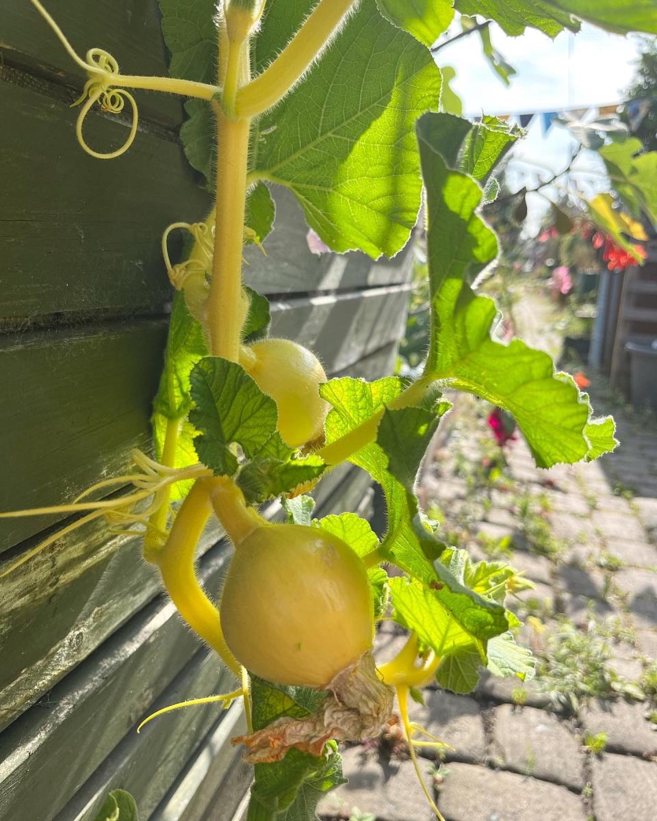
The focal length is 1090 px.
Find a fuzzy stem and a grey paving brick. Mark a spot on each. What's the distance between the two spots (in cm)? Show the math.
Fuzzy stem: at (230, 209), depth ≈ 51.2 cm
Grey paving brick: at (537, 746), depth ≈ 162.7 cm
Difference across the image ≈ 69.8 cm
Depth difference = 162.7 - 51.2 = 111.5 cm
Total distance = sqrt(difference across the image^2 + depth difference^2) = sqrt(69.8^2 + 111.5^2) = 131.5 cm
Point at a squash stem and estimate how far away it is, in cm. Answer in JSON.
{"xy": [186, 574], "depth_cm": 53.1}
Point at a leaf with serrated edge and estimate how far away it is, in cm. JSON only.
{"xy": [475, 321], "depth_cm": 45.3}
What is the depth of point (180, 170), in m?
0.684
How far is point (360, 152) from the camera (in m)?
0.599
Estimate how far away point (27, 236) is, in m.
0.544
